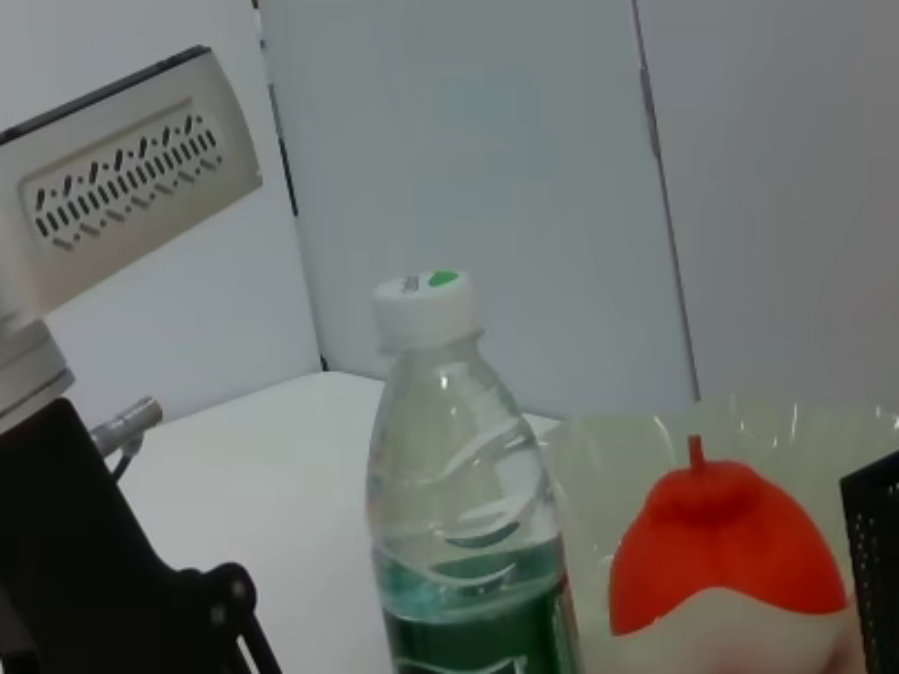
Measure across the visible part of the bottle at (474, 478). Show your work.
True span ≈ 5.5 cm
Edge pixels: (367, 496), (543, 468)
Span in pixels = √((543 − 367)² + (496 − 468)²) = 178 px
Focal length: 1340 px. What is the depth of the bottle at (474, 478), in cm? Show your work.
Depth = focal length × true span ÷ span in pixels = 1340 × 5.5 ÷ 178 = 41.4 cm
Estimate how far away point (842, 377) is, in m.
0.65
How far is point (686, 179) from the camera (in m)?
0.69
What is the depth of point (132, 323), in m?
0.96
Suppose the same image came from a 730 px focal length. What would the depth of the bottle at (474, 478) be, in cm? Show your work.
Depth = focal length × true span ÷ span in pixels = 730 × 5.5 ÷ 178 = 22.6 cm
